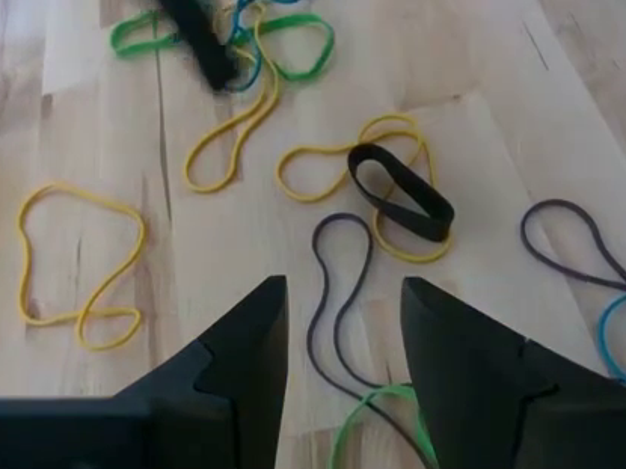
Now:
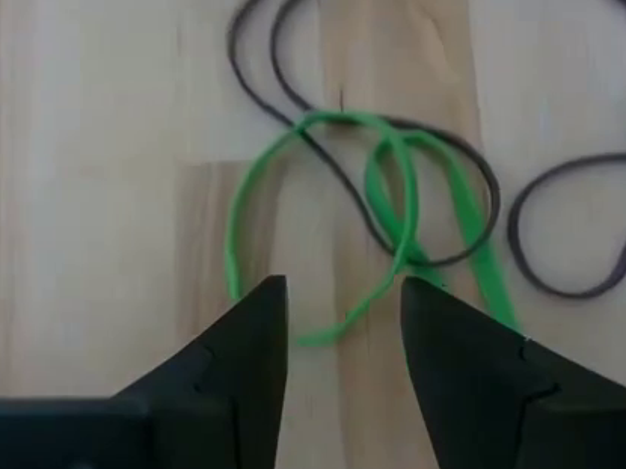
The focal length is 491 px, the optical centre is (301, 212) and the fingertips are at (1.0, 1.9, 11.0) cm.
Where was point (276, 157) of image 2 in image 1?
[353, 423]
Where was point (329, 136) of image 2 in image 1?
[386, 403]
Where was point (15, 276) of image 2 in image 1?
out of view
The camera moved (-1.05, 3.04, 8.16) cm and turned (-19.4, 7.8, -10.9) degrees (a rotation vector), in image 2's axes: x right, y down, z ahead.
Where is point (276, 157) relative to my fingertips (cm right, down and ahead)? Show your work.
Same point in image 1: (353, 423)
Lens distortion: small
Without the rotation = (353, 423) rotated by (19.4, -7.8, 10.9) degrees = (262, 245)
Disparity in y = 245 - 157 = 88 px
Pixels from centre = 245 - 212 = 33 px
Depth = (focal length * move down - pixels from centre * move ahead) / disparity = (491 * 3.04 - 33 * 8.16) / 88 = (1492.64 - 269.28) / 88 = 1223.36 / 88 = 13.9 cm
Right of the camera = (x - centre x) * depth / focal length = (276 - 301) * 13.9 / 491 = -0.7 cm
Down from the camera = (y - centre y) * depth / focal length = (157 - 212) * 13.9 / 491 = -1.6 cm
Offset = (right, down, depth) - fingertips = (-0.7, -1.6, 13.9) - (1.0, 1.9, 11.0) = (-1.7, -3.5, 2.9) cm
Between the fingers? no
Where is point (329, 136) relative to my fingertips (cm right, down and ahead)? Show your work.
Same point in image 1: (386, 403)
Lens distortion: small
Without the rotation = (386, 403) rotated by (19.4, -7.8, 10.9) degrees = (295, 233)
Disparity in y = 233 - 136 = 97 px
Pixels from centre = 233 - 212 = 21 px
Depth = (focal length * move down - pixels from centre * move ahead) / disparity = (491 * 3.04 - 21 * 8.16) / 97 = (1492.64 - 171.36) / 97 = 1321.28 / 97 = 13.6 cm
Right of the camera = (x - centre x) * depth / focal length = (329 - 301) * 13.6 / 491 = 0.8 cm
Down from the camera = (y - centre y) * depth / focal length = (136 - 212) * 13.6 / 491 = -2.1 cm
Offset = (right, down, depth) - fingertips = (0.8, -2.1, 13.6) - (1.0, 1.9, 11.0) = (-0.2, -4.0, 2.6) cm
Between the fingers? no
